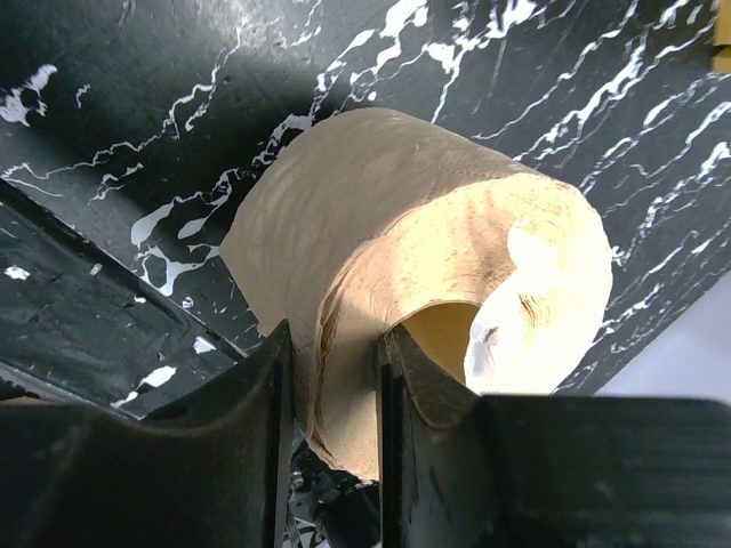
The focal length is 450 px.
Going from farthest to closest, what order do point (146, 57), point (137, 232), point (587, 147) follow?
point (587, 147) > point (137, 232) > point (146, 57)

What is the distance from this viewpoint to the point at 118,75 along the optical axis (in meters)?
0.17

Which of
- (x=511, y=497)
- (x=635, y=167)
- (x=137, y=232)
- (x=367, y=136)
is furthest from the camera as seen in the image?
(x=635, y=167)

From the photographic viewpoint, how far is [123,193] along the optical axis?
7.59 inches

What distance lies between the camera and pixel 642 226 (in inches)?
16.28

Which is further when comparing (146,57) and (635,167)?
(635,167)

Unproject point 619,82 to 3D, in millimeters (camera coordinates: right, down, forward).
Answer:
(173, -133, 303)

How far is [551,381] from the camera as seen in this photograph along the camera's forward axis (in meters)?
0.16

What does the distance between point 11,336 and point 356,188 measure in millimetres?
184

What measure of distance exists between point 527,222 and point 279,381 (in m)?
0.08

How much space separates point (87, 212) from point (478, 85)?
207 millimetres

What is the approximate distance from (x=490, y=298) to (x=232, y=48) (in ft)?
0.48

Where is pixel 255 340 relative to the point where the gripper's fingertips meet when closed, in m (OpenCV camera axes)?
(-0.058, 0.020, 0.118)

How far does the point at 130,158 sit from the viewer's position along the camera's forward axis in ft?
0.61

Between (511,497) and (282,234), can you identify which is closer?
(511,497)

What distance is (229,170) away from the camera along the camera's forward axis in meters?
0.21

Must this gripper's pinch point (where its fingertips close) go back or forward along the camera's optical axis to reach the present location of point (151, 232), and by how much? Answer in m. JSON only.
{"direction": "forward", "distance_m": 0.057}

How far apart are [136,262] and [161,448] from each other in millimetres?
190

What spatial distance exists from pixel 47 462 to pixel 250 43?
193 millimetres

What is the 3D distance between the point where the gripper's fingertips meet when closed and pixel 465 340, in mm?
44

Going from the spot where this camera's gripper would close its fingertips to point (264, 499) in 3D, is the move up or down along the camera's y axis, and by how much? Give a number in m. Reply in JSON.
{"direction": "down", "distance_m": 0.025}

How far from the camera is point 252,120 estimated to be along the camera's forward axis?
203 millimetres

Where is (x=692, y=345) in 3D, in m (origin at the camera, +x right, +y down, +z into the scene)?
(0.430, 0.088, 0.585)

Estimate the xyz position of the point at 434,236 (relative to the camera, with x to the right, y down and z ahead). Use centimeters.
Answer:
(1.7, -1.0, 11.4)

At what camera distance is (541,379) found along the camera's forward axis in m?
0.16

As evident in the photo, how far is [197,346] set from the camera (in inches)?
9.92
